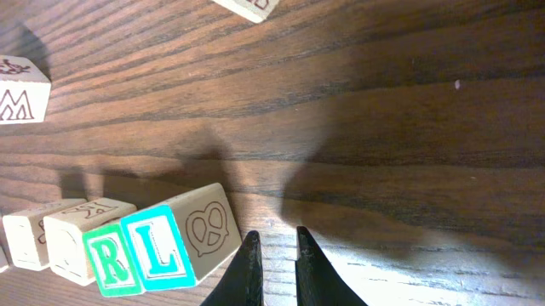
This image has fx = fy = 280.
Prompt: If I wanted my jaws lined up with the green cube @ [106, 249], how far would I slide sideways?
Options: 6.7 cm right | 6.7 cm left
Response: 6.7 cm left

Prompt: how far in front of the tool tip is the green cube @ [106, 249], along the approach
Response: 1.4 cm

